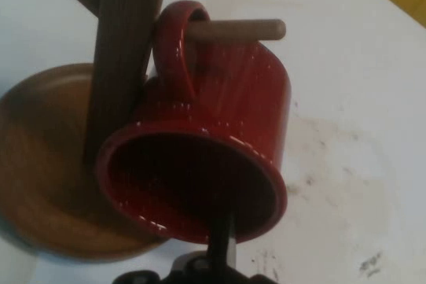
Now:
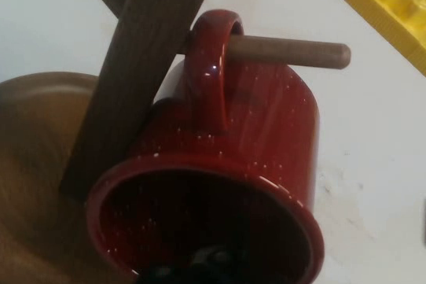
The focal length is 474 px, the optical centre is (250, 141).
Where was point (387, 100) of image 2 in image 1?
[384, 54]
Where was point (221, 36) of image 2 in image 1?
[180, 23]
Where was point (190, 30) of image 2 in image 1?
[155, 20]
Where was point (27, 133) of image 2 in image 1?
[52, 117]
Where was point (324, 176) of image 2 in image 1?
[320, 131]
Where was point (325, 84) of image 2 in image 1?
[321, 46]
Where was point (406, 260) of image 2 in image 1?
[401, 199]
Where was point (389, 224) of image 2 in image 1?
[384, 169]
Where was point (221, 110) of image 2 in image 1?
[188, 83]
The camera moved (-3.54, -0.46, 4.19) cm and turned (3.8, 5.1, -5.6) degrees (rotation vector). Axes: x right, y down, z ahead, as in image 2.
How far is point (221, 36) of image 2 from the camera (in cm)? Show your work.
Same point in image 1: (180, 23)
Lens distortion: small
With the camera's turn undone = (180, 23) rotated by (-3.8, -5.1, 5.6) degrees = (148, 46)
Disparity in x = 148 − 221 = -73 px
Pixels from centre = 148 − 250 = -102 px
Depth = (focal length × move right − pixels from centre × move ahead) ÷ disparity = (474 × (-3.54) − (-102) × 4.19) ÷ (-73) = (-1677.96 − (-427.38)) ÷ (-73) = -1250.58 ÷ (-73) = 17.1 cm
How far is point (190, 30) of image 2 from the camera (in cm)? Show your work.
Same point in image 1: (155, 20)
Lens distortion: small
With the camera's turn undone = (155, 20) rotated by (-3.8, -5.1, 5.6) degrees = (123, 40)
Disparity in x = 123 − 190 = -67 px
Pixels from centre = 123 − 250 = -127 px
Depth = (focal length × move right − pixels from centre × move ahead) ÷ disparity = (474 × (-3.54) − (-127) × 4.19) ÷ (-67) = (-1677.96 − (-532.13)) ÷ (-67) = -1145.83 ÷ (-67) = 17.1 cm
